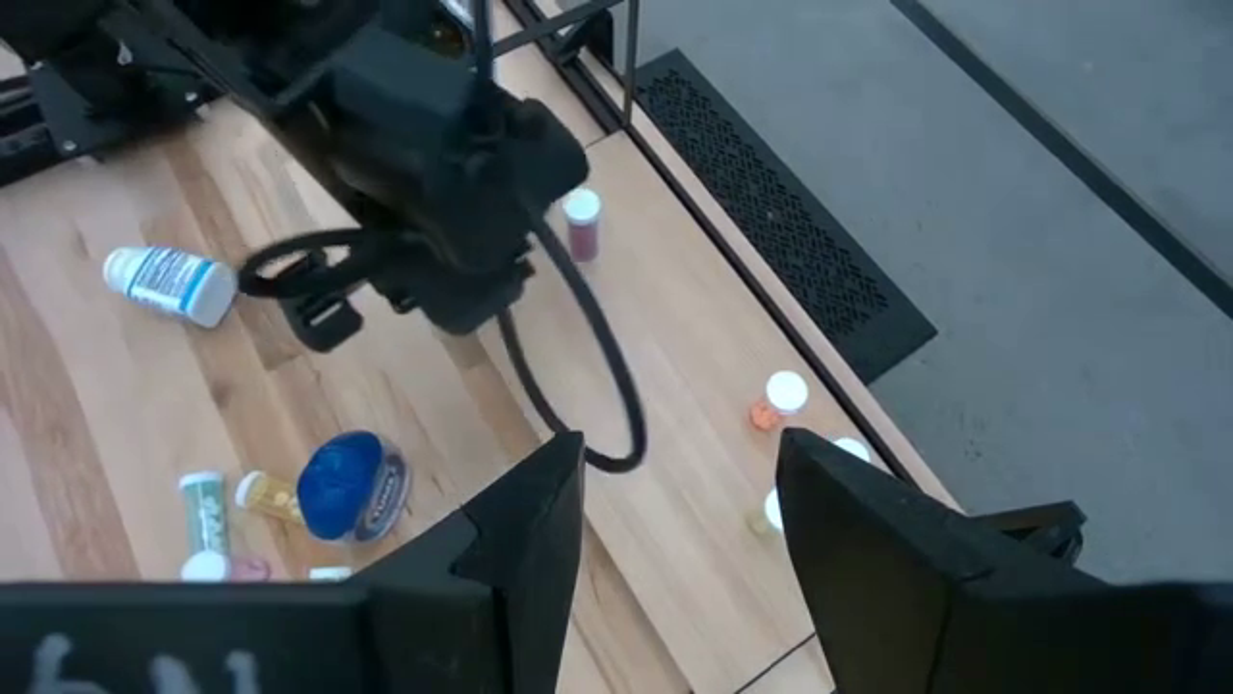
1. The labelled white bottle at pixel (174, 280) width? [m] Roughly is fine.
About 0.05 metres across.
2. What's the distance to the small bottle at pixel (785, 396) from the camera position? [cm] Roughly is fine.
Estimated at 40 centimetres.
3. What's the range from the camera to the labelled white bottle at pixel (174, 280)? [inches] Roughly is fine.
Looks like 19 inches.
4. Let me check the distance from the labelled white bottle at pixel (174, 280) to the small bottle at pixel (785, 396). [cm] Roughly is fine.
Estimated: 47 centimetres.
